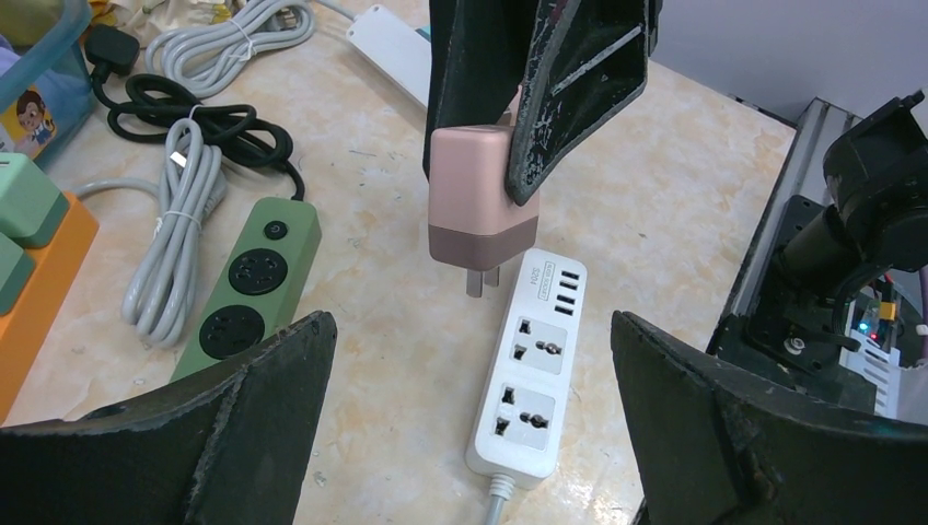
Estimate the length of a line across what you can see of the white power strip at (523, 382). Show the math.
Real span ≈ 5.0 cm
Opposite edges: (489, 373), (568, 395)
Span in the image = √((568 - 489)² + (395 - 373)²) = 82 px
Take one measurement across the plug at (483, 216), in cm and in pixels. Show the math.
Real span ≈ 4.9 cm
Opposite edges: (483, 126), (483, 277)
Span in the image = 277 - 126 = 151 px
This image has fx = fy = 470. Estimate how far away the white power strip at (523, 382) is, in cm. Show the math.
Depth = focal length · real span / span in the image = 470 · 5.0 / 82 = 28.7 cm
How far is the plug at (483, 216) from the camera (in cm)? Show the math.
Depth = focal length · real span / span in the image = 470 · 4.9 / 151 = 15.3 cm
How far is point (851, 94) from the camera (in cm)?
56.6
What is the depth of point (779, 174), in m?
0.497
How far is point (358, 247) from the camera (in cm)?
36.8
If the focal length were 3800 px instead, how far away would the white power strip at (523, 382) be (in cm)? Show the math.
Depth = focal length · real span / span in the image = 3800 · 5.0 / 82 = 231.7 cm
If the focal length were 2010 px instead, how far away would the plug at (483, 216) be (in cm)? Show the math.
Depth = focal length · real span / span in the image = 2010 · 4.9 / 151 = 65.2 cm
